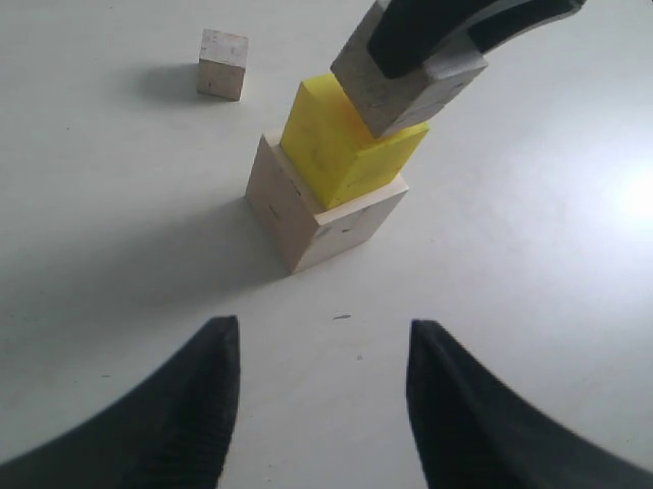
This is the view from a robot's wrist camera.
### Viewed from the camera, which direction does the smallest pale cube @ column 222, row 51 move if it trades places with the grained cube @ column 391, row 106: left or right?
right

### If I drag the smallest pale cube @ column 222, row 51 straight away from the yellow cube @ column 330, row 145, which way does it move in the image, right or left?
left

